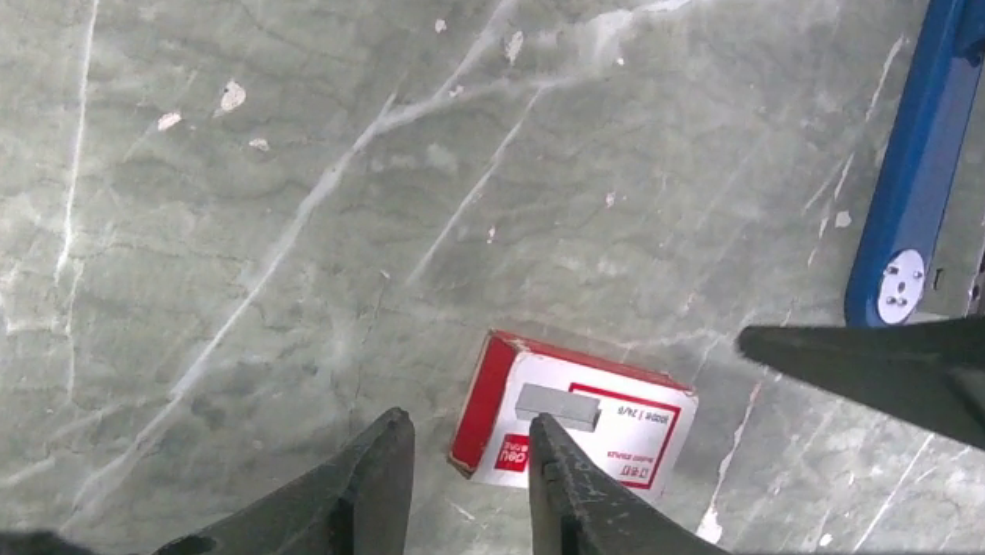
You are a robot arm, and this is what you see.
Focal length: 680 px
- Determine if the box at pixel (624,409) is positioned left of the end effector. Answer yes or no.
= no
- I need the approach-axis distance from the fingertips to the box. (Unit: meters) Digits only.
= 0.027
